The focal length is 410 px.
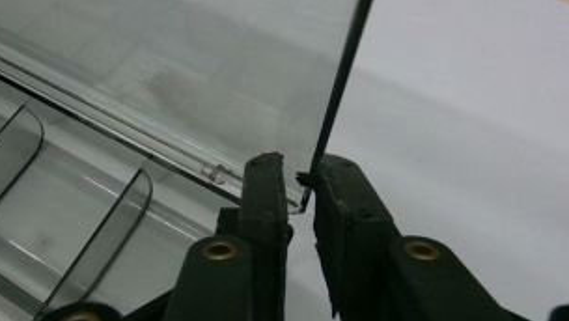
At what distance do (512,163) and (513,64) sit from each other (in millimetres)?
54

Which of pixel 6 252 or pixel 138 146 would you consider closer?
pixel 138 146

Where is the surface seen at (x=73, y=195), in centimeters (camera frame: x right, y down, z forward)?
(-9.0, 1.5, 16.9)

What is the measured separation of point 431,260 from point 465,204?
0.118 meters

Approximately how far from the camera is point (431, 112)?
0.192 metres

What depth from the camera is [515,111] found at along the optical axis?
0.634ft

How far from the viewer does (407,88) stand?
0.197 metres

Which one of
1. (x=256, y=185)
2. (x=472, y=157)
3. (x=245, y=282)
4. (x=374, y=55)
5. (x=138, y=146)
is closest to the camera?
(x=245, y=282)

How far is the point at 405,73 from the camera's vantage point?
7.87 inches

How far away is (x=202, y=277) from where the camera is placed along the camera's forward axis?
6.2 cm

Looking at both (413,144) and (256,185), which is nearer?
(256,185)

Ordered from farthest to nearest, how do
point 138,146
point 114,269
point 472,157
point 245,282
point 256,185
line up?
1. point 472,157
2. point 114,269
3. point 138,146
4. point 256,185
5. point 245,282

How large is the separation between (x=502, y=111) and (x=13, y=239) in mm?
222

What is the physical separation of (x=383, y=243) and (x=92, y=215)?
0.439 ft

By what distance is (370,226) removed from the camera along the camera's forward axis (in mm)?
74

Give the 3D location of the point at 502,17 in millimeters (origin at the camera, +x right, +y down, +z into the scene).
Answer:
(113, -74, 215)

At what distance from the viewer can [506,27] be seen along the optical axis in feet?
0.700

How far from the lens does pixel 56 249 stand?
15.9 centimetres

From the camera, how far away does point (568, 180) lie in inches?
7.09

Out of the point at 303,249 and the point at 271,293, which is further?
the point at 303,249

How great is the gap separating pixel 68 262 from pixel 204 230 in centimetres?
5.5

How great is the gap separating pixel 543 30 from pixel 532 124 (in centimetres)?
5.7

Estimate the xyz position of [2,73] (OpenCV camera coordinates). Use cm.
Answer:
(-10.4, -3.2, 14.3)
